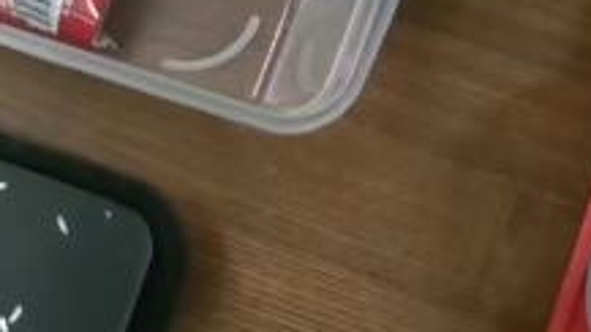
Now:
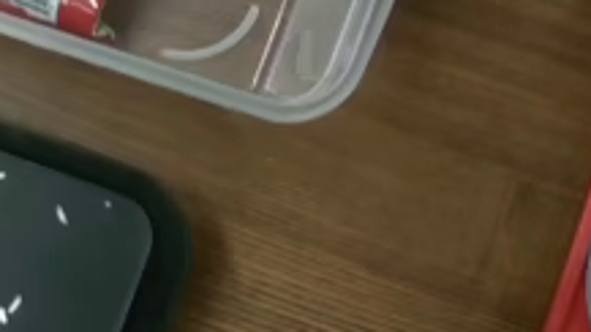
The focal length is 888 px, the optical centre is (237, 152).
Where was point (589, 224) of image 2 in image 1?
[589, 234]
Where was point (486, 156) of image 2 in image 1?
[485, 166]
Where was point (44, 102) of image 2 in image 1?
[46, 112]
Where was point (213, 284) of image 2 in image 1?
[214, 294]
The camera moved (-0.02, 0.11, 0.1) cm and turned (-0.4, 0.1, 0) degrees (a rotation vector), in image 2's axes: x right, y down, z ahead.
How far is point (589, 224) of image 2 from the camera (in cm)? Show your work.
In image 1: (589, 234)
Lens distortion: small
Without the rotation = (589, 234) rotated by (0.4, -0.1, 0) degrees = (587, 228)
Parallax in y = 228 − 224 = 4 px, too small to triangulate
Depth by eye ≈ 32.1 cm
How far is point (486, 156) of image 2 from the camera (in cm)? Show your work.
In image 1: (485, 166)
Lens distortion: small
Without the rotation = (485, 166) rotated by (0.4, -0.1, 0) degrees = (483, 160)
Parallax in y = 160 − 156 = 4 px, too small to triangulate
Depth by eye ≈ 32.5 cm
